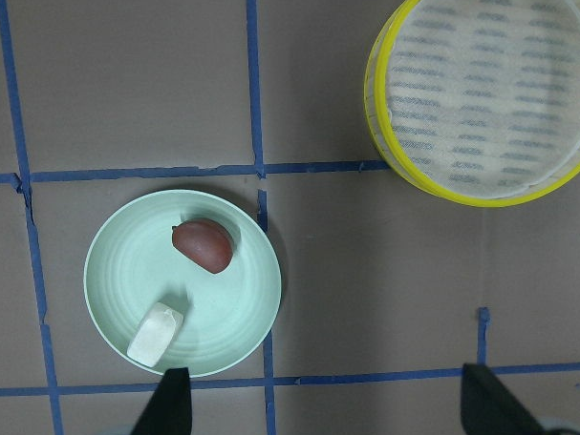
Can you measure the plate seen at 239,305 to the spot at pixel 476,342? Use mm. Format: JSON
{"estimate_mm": 270}
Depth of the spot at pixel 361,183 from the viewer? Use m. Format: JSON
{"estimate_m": 0.467}
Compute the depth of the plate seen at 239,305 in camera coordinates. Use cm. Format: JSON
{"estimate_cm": 48.1}
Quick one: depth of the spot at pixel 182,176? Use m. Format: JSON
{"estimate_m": 0.460}
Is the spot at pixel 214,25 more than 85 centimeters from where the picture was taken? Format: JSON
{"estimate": false}
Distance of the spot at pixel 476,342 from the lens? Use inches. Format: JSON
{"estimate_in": 19.7}
